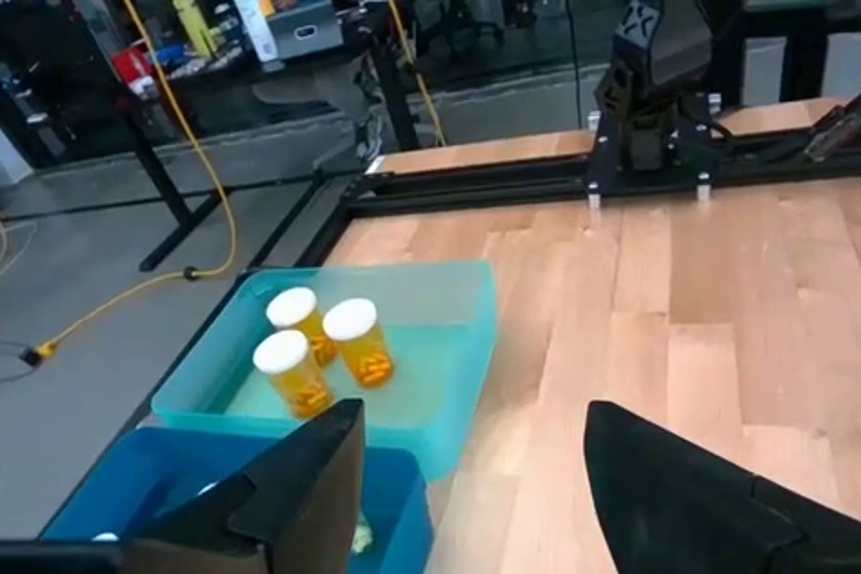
fingertip plane to the small medicine bottle at (x=284, y=360) = 0.341 meters
jaw tips to the teal bin at (x=435, y=298) forward along the gripper's pointing direction = 0.418 meters
the white cap at (x=349, y=318) left/right of gripper = left
the small medicine bottle at (x=284, y=360) lateral side relative to the gripper = left
TCP to the white cap at (x=349, y=318) along tool axis = 0.367 meters
